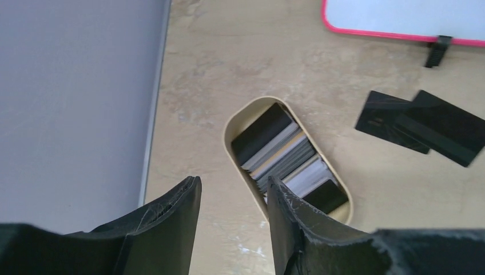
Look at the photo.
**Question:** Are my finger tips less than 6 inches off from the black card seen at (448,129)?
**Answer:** No.

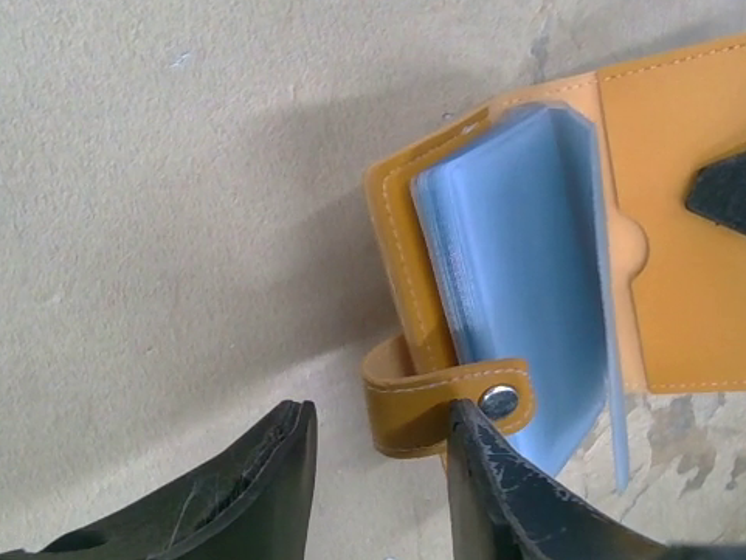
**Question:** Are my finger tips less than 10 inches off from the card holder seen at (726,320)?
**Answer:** Yes.

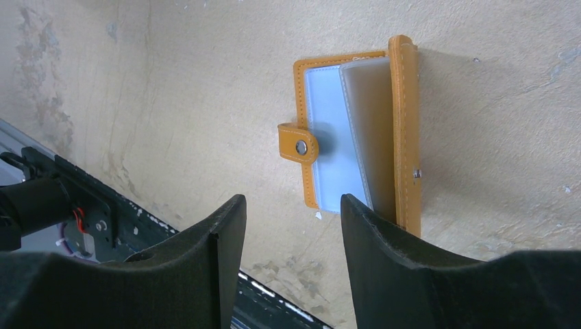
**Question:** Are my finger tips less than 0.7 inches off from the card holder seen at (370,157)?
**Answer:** No.

